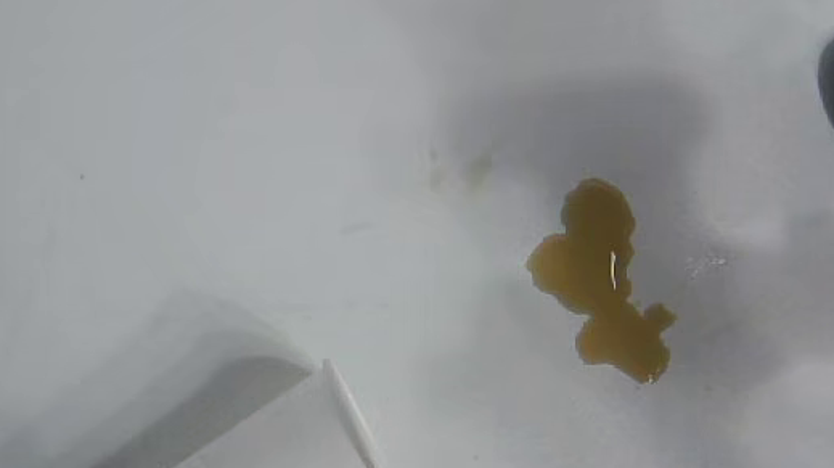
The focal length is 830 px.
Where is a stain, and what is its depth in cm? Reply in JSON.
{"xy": [580, 266], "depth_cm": 29.8}
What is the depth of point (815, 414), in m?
0.329
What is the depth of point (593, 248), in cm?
29.9
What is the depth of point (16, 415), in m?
0.251
